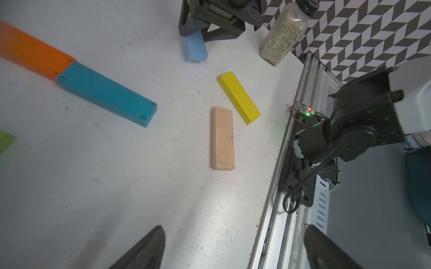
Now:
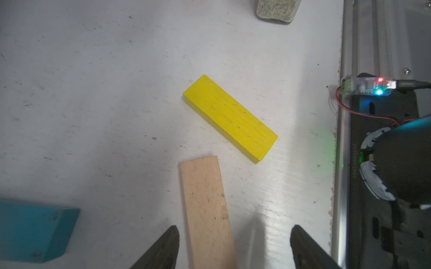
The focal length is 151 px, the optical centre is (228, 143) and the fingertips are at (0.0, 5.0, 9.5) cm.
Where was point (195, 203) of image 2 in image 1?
[219, 126]
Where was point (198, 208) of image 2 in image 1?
[220, 129]
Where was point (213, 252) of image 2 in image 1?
[225, 148]
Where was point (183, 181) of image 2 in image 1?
[215, 115]
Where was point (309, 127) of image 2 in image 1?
[274, 119]
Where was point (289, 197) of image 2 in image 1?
[259, 145]
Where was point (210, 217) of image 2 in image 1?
[225, 134]
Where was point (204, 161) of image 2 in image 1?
[226, 110]
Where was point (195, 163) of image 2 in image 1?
[222, 109]
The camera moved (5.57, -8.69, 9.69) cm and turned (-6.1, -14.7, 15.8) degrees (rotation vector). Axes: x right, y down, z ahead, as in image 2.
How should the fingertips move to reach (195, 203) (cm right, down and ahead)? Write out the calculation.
Same point in image 1: (219, 126)
Lens distortion: small
Corrected for the turn = (219, 126) rotated by (6.1, 14.7, -15.8) degrees = (251, 107)
Shift in y = 107 − 203 = -96 px
Pixels from centre = 107 − 143 = -36 px
Depth = (focal length × move down − pixels from centre × move ahead) / shift = (151 × (-8.69) − (-36) × 9.69) / (-96) = (-1312.19 − (-348.84)) / (-96) = -963.35 / (-96) = 10.0 cm
Right of the camera ≈ -2.2 cm
Down from the camera ≈ 3.7 cm
From the fingertips = (right, down, depth) − fingertips = (-2.2, 3.7, 10.0) − (0.0, 5.0, 9.5) = (-2.2, -1.3, 0.5) cm
Would closing now pinch that exact spot? maybe
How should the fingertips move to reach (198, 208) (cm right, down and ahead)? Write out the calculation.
Same point in image 1: (220, 129)
Lens distortion: small
Corrected for the turn = (220, 129) rotated by (6.1, 14.7, -15.8) degrees = (253, 110)
Shift in y = 110 − 208 = -98 px
Pixels from centre = 110 − 143 = -33 px
Depth = (focal length × move down − pixels from centre × move ahead) / shift = (151 × (-8.69) − (-33) × 9.69) / (-98) = (-1312.19 − (-319.77)) / (-98) = -992.42 / (-98) = 10.1 cm
Right of the camera ≈ -2.0 cm
Down from the camera ≈ 4.1 cm
From the fingertips = (right, down, depth) − fingertips = (-2.0, 4.1, 10.1) − (0.0, 5.0, 9.5) = (-2.0, -0.9, 0.6) cm
Would closing now pinch that exact spot? maybe
